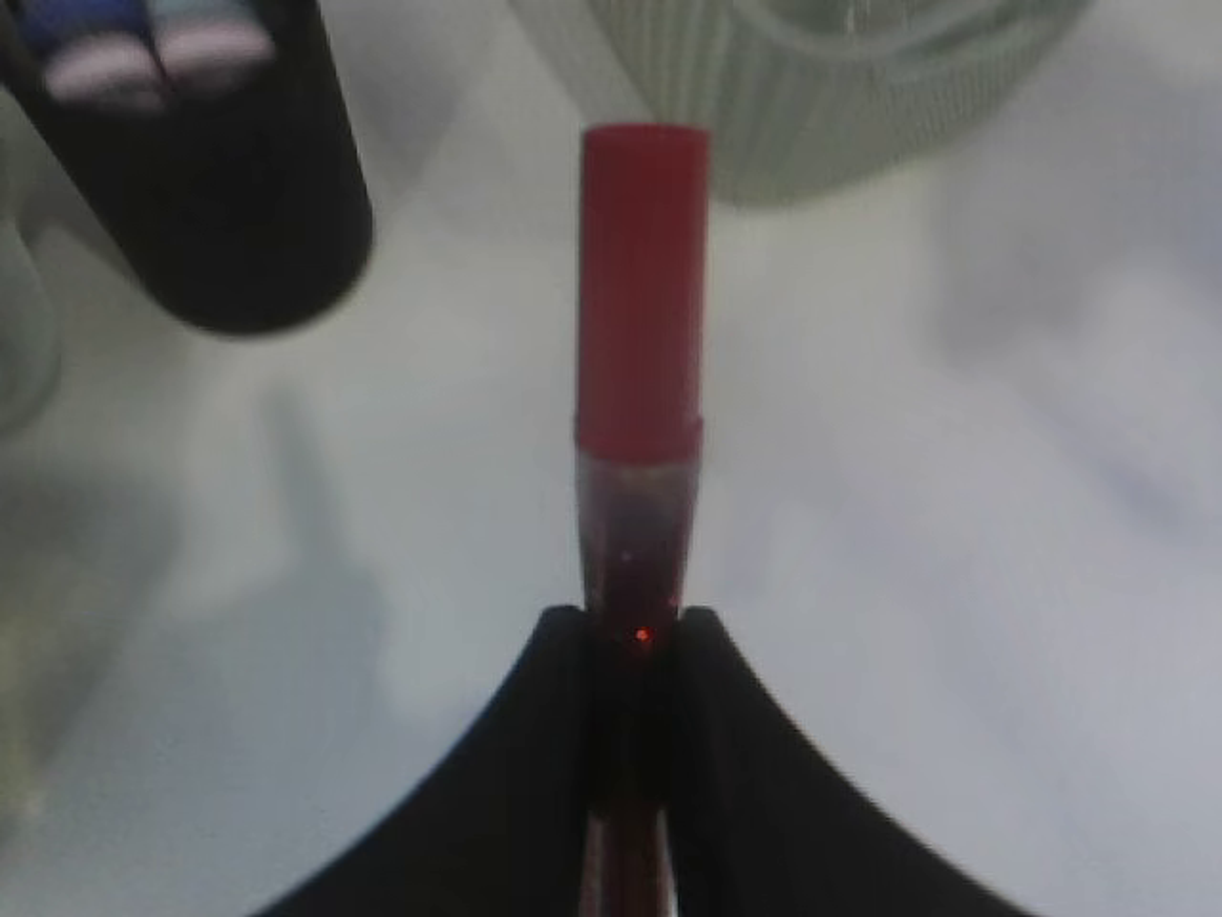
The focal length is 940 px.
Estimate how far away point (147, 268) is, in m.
0.275
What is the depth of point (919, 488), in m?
0.317
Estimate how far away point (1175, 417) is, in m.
0.337
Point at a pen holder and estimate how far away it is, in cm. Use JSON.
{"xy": [231, 199], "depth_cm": 24.5}
